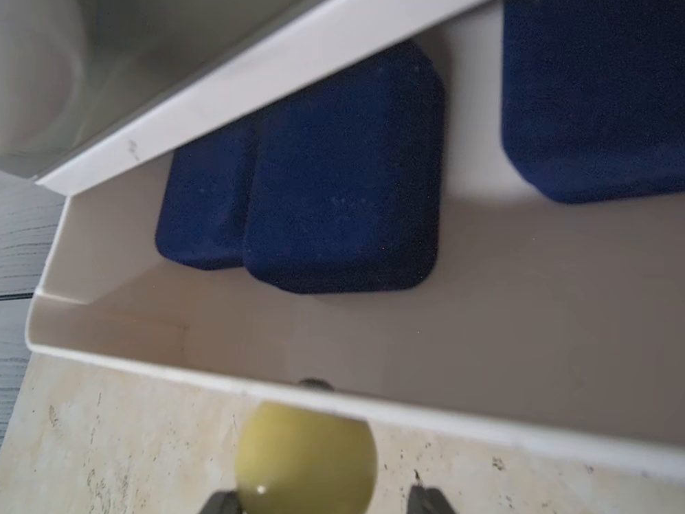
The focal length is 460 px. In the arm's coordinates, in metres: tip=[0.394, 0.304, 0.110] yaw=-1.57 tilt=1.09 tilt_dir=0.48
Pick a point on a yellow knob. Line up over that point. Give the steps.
Yellow knob: pixel (304, 484)
Going straight down, the gripper lands at: (329, 494)
Gap right in the image: about 0.008 m (measured in the arm's xy plane; from this camera angle, the point appears left of the landing spot)
Gap up in the image: about 0.003 m
Image right, in the arm's axes = (cos(yaw), sin(yaw)) = (cos(-1.57), sin(-1.57)) = (0.001, -1.000)
Image up, in the arm's axes = (-sin(yaw), cos(yaw)) = (1.000, 0.001)
Move = gap right * image right + gap up * image up = 0.008 * (0.001, -1.000) + 0.003 * (1.000, 0.001) = (0.003, -0.008) m
New position = tip + move = (0.394, 0.304) + (0.003, -0.008) = (0.397, 0.296) m
Distance to move = sqrt(0.003^2 + (-0.008)^2) = 0.009 m
Lined up before the move (within 0.02 m)? 0.009 < 0.02, so yes
